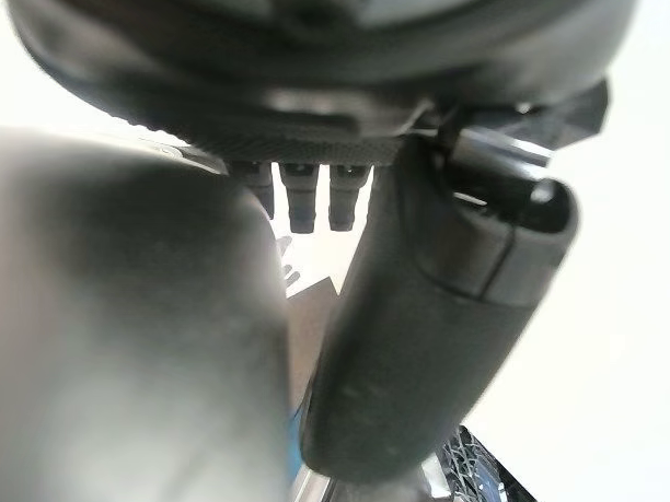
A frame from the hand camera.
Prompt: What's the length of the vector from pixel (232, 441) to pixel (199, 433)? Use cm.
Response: 0.9

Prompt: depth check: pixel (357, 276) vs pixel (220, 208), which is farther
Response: pixel (220, 208)

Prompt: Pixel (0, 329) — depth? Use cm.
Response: 6.7

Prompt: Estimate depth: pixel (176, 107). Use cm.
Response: 5.5

